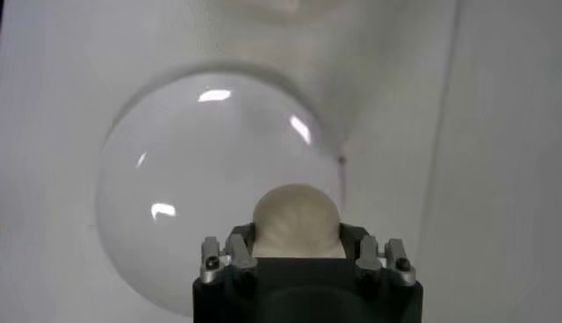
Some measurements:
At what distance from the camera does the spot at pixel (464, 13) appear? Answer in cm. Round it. 42
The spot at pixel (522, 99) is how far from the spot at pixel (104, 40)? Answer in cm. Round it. 59
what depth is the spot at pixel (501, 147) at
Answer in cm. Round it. 43
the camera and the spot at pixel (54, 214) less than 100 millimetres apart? no
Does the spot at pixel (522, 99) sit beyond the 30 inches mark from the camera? no
